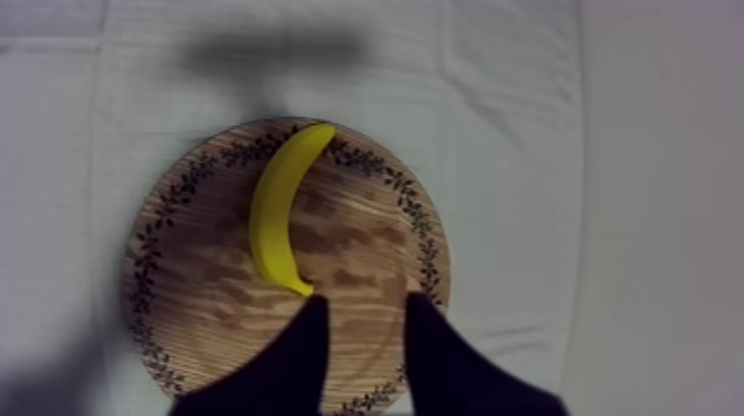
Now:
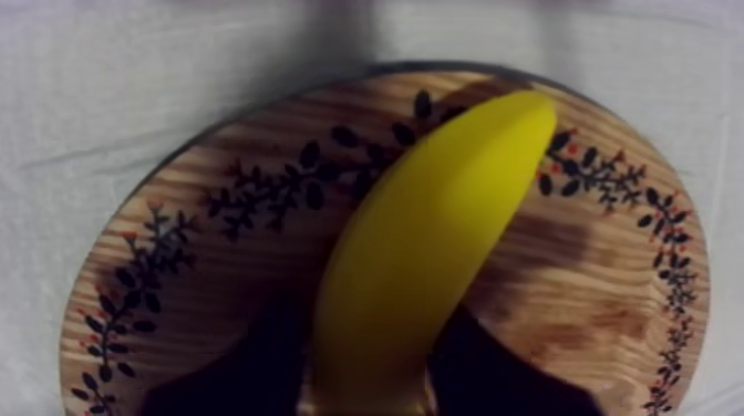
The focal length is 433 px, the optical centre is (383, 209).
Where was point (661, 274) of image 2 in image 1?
[404, 210]
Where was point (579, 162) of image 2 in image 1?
[351, 153]
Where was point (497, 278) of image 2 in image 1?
[321, 199]
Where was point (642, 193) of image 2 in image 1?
[384, 168]
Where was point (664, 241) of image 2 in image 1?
[401, 193]
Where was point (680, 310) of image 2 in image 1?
[422, 233]
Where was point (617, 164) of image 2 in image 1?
[369, 155]
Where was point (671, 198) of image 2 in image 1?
[401, 173]
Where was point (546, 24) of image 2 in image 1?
[341, 105]
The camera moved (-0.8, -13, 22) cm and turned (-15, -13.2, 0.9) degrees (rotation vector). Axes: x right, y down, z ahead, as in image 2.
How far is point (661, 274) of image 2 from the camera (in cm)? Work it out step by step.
In image 1: (404, 210)
Lens distortion: too large to triangulate
Depth: about 15.2 cm
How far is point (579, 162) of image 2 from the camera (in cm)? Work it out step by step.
In image 1: (351, 153)
Lens distortion: too large to triangulate
Depth: about 12.8 cm
